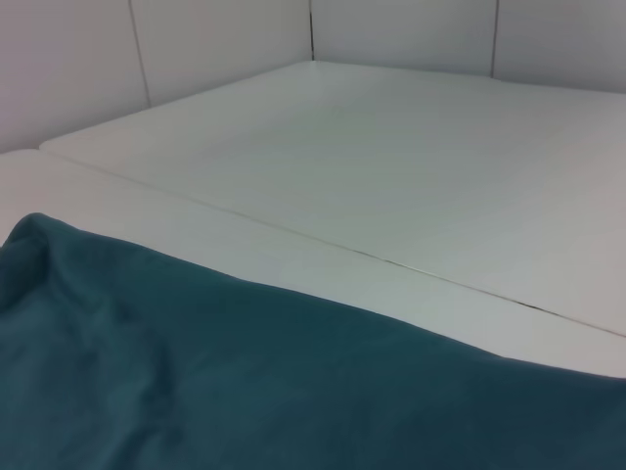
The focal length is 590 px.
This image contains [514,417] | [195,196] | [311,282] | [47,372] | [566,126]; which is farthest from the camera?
[566,126]

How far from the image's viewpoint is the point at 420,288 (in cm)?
44.5

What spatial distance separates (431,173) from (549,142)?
0.552 ft

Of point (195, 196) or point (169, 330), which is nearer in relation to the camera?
point (169, 330)

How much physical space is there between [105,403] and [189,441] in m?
0.065

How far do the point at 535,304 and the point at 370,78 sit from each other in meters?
0.723

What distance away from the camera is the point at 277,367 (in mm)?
369

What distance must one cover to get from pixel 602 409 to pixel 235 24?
93.7cm

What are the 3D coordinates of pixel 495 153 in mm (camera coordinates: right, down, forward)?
(205, -98, 692)

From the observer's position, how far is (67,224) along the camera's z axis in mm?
578

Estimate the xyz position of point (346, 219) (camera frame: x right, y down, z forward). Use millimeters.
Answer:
(26, -17, 559)

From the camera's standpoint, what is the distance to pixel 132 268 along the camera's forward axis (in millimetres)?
499

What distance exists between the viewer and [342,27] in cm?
114.5

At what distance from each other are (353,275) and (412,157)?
275 mm

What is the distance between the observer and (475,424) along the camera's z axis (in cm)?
31.5

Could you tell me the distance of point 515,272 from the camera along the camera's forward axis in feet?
1.494

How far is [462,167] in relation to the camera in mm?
657

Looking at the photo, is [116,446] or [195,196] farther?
[195,196]

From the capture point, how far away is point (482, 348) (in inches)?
14.88

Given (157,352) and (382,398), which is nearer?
(382,398)

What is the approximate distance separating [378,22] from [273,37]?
20.3 centimetres

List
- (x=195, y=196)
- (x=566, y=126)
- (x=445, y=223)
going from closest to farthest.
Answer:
1. (x=445, y=223)
2. (x=195, y=196)
3. (x=566, y=126)

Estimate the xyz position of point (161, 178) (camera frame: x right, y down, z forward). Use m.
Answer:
(-0.181, -0.068, 0.688)
